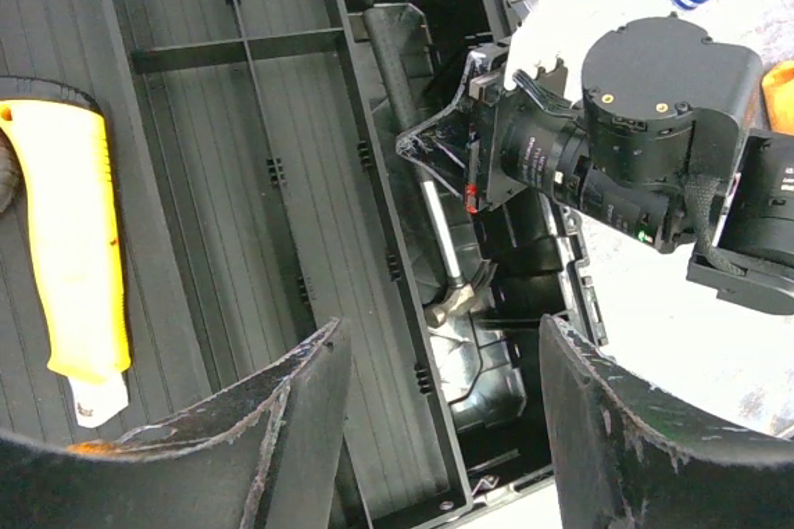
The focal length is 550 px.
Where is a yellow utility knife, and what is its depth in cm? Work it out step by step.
Pixel: (50, 121)
Opposite edges: (45, 81), (91, 426)
Span in the image = √((91 − 45)² + (426 − 81)²) = 348 px
Actual span ≈ 14.2 cm
Depth = focal length × actual span / span in the image = 550 × 14.2 / 348 = 22.4 cm
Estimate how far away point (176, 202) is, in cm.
28.9
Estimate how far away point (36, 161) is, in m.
0.21
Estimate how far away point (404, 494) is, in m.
0.32
